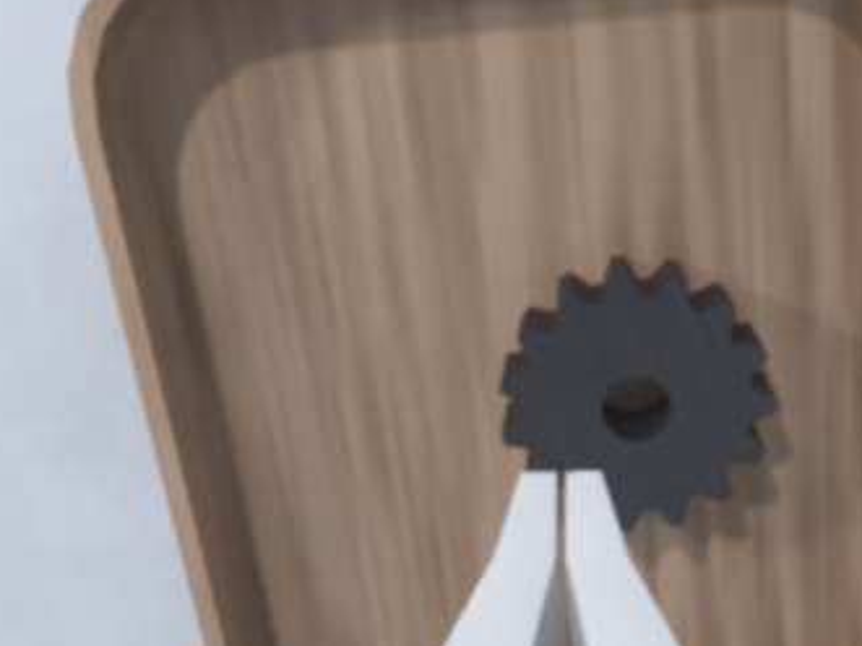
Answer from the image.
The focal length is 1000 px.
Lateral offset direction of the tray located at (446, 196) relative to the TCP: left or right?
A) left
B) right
A)
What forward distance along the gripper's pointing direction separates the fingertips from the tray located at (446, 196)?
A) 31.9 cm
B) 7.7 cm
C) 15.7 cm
B)
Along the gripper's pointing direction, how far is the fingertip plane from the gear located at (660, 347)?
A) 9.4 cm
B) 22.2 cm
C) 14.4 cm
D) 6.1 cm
D)
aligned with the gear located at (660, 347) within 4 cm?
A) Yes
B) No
A)
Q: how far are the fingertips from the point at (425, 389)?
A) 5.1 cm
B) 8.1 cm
B)
